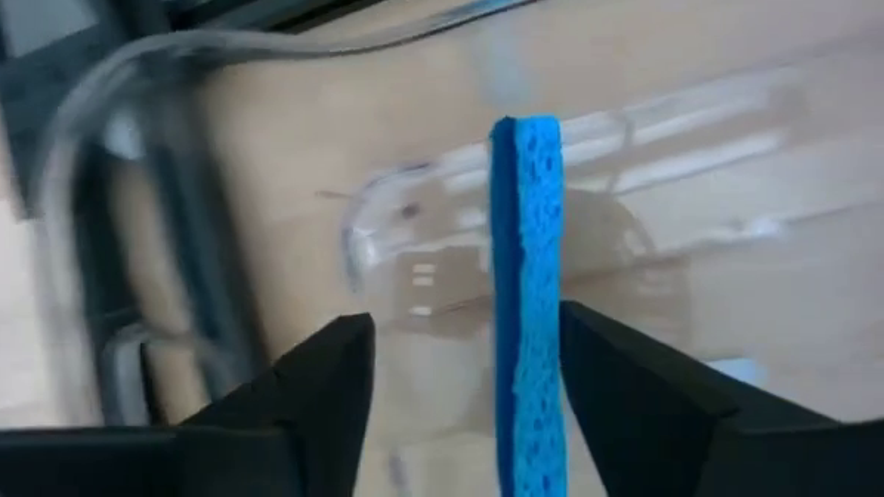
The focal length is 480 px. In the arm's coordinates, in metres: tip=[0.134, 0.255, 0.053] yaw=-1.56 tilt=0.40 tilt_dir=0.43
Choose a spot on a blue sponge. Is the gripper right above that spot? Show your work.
Blue sponge: pixel (541, 443)
Spot straight below the gripper: (472, 295)
Offset right in the picture ≈ 0.018 m
Offset up in the picture ≈ -0.027 m
Picture right, in the arm's axes = (cos(yaw), sin(yaw)) = (cos(-1.56), sin(-1.56)) = (0.011, -1.000)
Picture up, in the arm's axes = (-sin(yaw), cos(yaw)) = (1.000, 0.011)
Move = offset right × picture right + offset up × picture up = 0.018 × (0.011, -1.000) + (-0.027) × (1.000, 0.011) = (-0.027, -0.018) m
Goal = tip + move = (0.134, 0.255) + (-0.027, -0.018) = (0.107, 0.237) m
Length of the move = √((-0.027)² + (-0.018)²) = 0.032 m
Lined up (within 0.02 m)? 0.032 ≥ 0.02, so no
